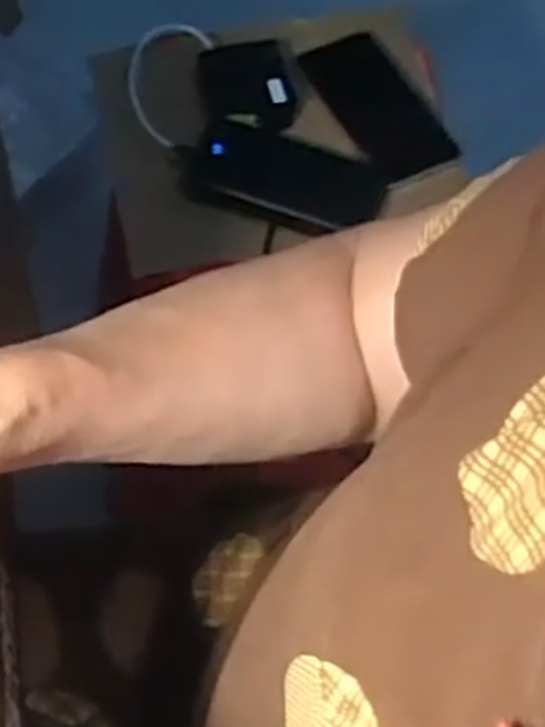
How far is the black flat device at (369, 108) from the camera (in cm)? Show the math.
Edges: (332, 40), (431, 172)
Actual span ≈ 14.7 cm
Span in the image = √((431 - 332)² + (172 - 40)²) = 165 px
Focal length ≈ 990 px
Depth = focal length · actual span / span in the image = 990 · 14.7 / 165 = 88.2 cm
